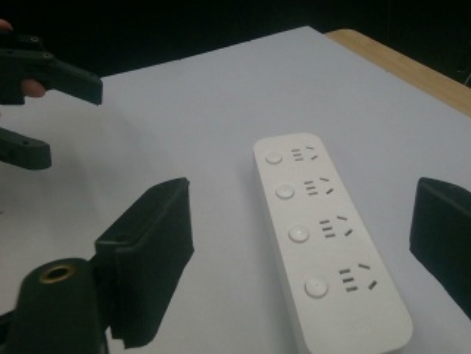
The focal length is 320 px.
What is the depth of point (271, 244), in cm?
26.6
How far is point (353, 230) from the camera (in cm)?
23.3
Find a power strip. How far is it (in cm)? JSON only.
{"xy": [349, 314], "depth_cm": 19.2}
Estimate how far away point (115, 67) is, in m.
0.566
